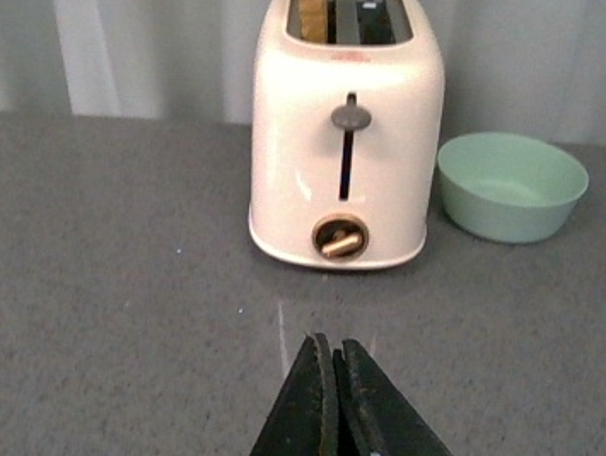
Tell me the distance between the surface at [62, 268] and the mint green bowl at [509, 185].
Around 0.395m.
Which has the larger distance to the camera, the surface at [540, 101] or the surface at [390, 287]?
The surface at [540, 101].
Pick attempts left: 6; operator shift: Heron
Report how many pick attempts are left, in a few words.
6 attempts left
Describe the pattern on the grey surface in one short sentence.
It is finely speckled with small light and dark flecks.
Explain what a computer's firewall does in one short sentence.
A firewall filters network traffic to block unwanted connections.
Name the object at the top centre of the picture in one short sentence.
It is a cream-white toaster with a lever and a knob on its front.
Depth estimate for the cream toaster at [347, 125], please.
Around 0.405m.
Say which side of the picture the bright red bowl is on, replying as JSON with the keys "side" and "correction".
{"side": "right", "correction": "The bowl is pale mint green, not bright red."}
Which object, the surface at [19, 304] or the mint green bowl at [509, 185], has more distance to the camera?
The mint green bowl at [509, 185].
